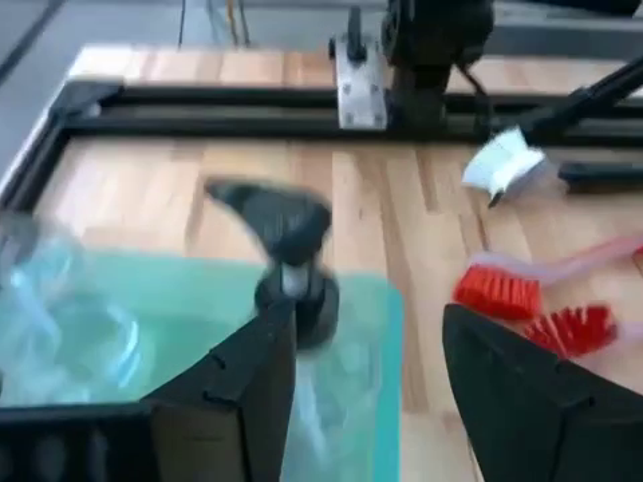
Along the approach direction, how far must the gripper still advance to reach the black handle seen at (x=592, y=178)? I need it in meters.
Around 0.318 m
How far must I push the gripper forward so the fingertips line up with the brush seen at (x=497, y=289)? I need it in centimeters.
Around 19.7 cm
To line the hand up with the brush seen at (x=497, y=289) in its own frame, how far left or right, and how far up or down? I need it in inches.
4.3 in right, 3.4 in down
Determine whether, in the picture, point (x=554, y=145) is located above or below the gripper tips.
Above
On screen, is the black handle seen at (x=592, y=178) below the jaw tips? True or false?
False
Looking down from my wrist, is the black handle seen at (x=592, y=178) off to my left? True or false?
False
